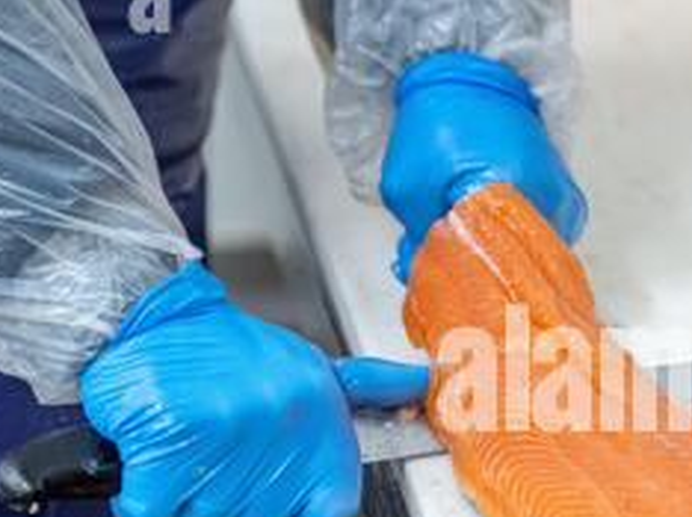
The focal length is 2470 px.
What's the depth of the knife in this frame in millimeters? Digits only.
1150
What is the direct line distance between the black knife handle at (60, 471) and the knife at (415, 441) in millimeters? Digits only.
171
Tell me how far into the scene the black knife handle at (60, 471) sits, measured from the camera. Use millimeters. Digits only.
1062
